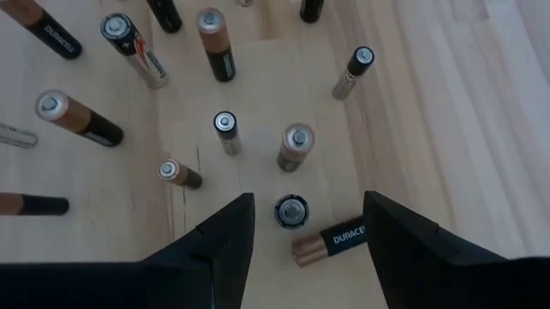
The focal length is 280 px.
**Could you tell me how far to the left or right the silver battery at (18, 137) is from the fingers in millimeters?**
Close to 151mm left.

**Could you tell me how far to the left or right the copper battery at (176, 174) is from the fingers in millimeters?**
Close to 53mm left.

**For the tool to point directly at the silver battery at (18, 137), does it move up or down in the camera picture?**
Direction: up.

**How far in front of the tool tip does the copper battery at (176, 174) sit along the tool axis, ignoring sideways offset in millimeters?**
12mm more.

**Along the approach vector, what's the offset from the TCP to the silver battery at (18, 137) in millimeters?**
Roughly 48mm.

